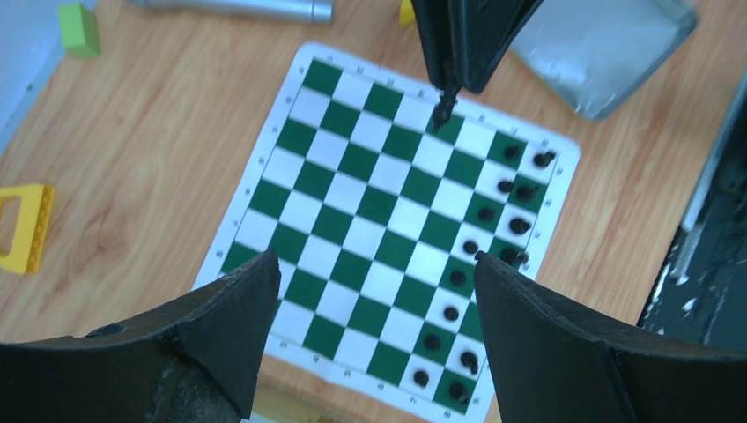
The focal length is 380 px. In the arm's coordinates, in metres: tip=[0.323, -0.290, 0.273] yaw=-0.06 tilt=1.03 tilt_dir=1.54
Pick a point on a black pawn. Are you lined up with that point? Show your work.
Black pawn: at (421, 378)
Where the gripper would land if it went straight down: (388, 265)
Gap right in the picture ≈ 0.035 m
Gap up in the picture ≈ -0.115 m
Picture right, in the arm's axes = (cos(yaw), sin(yaw)) = (cos(-0.06), sin(-0.06)) = (0.998, -0.060)
Picture up, in the arm's axes = (-sin(yaw), cos(yaw)) = (0.060, 0.998)
Move = gap right × picture right + gap up × picture up = 0.035 × (0.998, -0.060) + (-0.115) × (0.060, 0.998) = (0.028, -0.117) m
New position = tip + move = (0.323, -0.290) + (0.028, -0.117) = (0.351, -0.407) m
Distance to move = √(0.028² + (-0.117)²) = 0.120 m
Lined up (within 0.02 m)? 0.120 ≥ 0.02, so no
